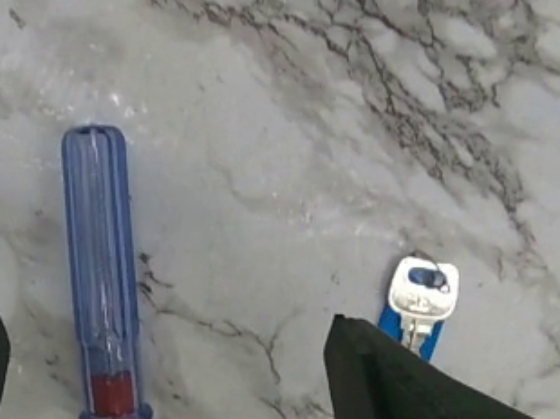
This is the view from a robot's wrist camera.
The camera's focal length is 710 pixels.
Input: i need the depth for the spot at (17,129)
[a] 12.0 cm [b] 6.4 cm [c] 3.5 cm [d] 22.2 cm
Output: d
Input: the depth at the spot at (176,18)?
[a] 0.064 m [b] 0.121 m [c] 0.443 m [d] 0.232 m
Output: d
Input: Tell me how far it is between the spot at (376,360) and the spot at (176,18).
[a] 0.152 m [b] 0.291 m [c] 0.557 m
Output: a
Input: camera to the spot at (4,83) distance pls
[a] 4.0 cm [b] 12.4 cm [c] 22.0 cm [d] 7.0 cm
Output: c
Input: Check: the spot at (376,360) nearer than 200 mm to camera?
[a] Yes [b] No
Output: a
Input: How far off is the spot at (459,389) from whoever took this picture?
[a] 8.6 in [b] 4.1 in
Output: b
